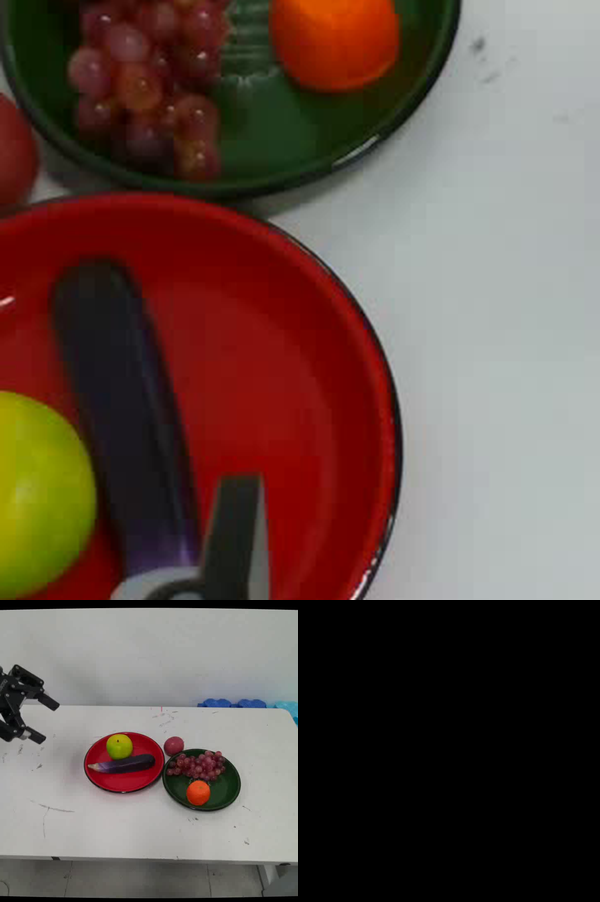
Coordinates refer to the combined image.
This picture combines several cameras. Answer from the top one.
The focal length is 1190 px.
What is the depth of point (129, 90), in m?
0.523
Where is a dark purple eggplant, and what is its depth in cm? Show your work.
Pixel: (119, 390)
Edge pixels: (78, 429), (176, 402)
Apparent span = sqrt((176 - 78)^2 + (429 - 402)^2) = 102 px
Real span: about 3.9 cm
Distance from the camera = focal length * real span / apparent span = 1190 * 3.9 / 102 = 45.5 cm
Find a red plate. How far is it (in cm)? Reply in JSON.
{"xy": [314, 403], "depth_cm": 49.0}
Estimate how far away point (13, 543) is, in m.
0.433
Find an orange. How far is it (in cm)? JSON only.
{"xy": [336, 10], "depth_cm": 53.6}
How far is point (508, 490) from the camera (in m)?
0.478
